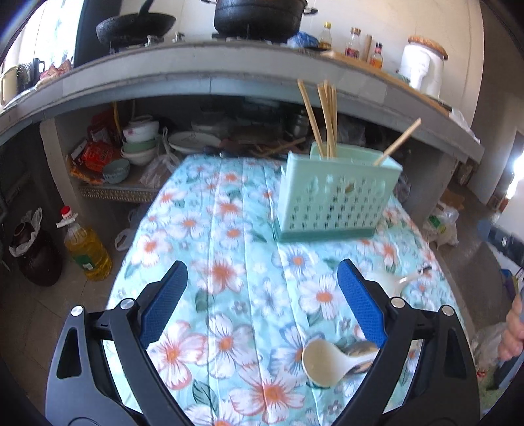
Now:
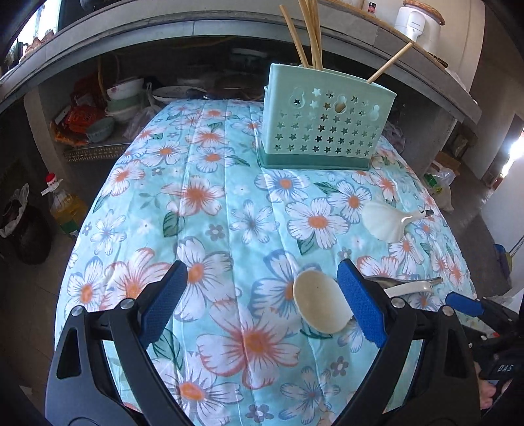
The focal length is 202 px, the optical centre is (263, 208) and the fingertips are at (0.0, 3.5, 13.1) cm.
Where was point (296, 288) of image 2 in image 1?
[304, 354]
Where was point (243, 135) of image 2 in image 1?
[259, 206]
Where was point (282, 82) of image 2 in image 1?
[298, 174]
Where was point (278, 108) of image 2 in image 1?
[294, 195]
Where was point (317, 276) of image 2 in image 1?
[321, 343]
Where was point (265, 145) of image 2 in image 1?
[281, 223]
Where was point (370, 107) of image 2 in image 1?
[377, 185]
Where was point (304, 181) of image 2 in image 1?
[314, 258]
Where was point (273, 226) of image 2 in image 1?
[287, 302]
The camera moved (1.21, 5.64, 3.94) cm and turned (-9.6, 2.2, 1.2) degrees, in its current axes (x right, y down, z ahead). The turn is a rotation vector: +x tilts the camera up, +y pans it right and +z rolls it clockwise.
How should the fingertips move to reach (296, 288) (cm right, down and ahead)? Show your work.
Same point in image 1: (304, 354)
Lens distortion: too large to triangulate
Depth by eye ~ 14.1 cm
Right of the camera ~ 2.5 cm
Down from the camera ~ 6.0 cm
Offset = (right, down, depth) - fingertips = (2.5, 6.0, 14.1) - (0.0, 3.5, 13.1) = (2.5, 2.5, 1.0) cm
Between the fingers? no
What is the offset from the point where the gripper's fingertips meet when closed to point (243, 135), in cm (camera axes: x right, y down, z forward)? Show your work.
Same point in image 1: (259, 206)
Lens distortion: too large to triangulate
Depth by eye ~ 31.4 cm
Right of the camera ~ -3.3 cm
Down from the camera ~ -12.0 cm
Offset = (right, down, depth) - fingertips = (-3.3, -12.0, 31.4) - (0.0, 3.5, 13.1) = (-3.3, -15.5, 18.3) cm
Between the fingers? no
